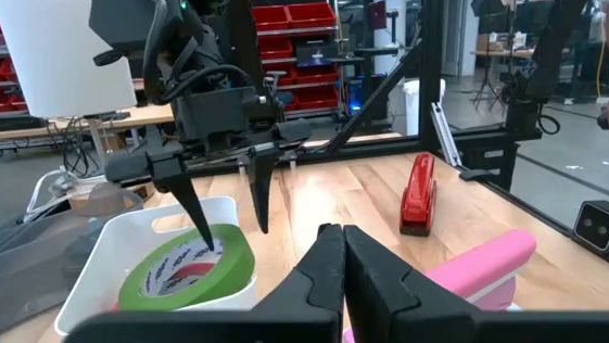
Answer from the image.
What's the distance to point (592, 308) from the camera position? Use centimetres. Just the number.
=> 30.6
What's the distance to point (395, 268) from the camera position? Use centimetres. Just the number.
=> 7.3
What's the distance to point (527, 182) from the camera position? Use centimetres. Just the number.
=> 253.1
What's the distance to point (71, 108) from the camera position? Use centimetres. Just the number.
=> 54.0
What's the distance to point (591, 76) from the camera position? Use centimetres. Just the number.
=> 473.2
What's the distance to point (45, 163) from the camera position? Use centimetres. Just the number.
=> 375.9
